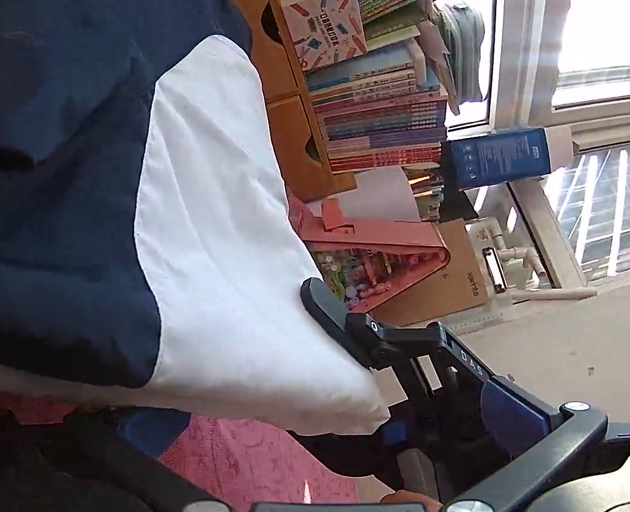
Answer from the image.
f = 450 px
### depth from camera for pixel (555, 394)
Looking through the camera, pixel (555, 394) is about 727 millimetres away.

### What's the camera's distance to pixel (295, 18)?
The camera's distance to pixel (295, 18) comes out to 512 millimetres.

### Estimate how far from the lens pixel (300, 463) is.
The picture puts pixel (300, 463) at a depth of 393 millimetres.

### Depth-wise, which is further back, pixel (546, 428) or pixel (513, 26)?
Out of pixel (546, 428) and pixel (513, 26), the one further from the camera is pixel (513, 26).

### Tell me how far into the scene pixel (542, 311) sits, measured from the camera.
In this image, the depth of pixel (542, 311) is roughly 818 millimetres.

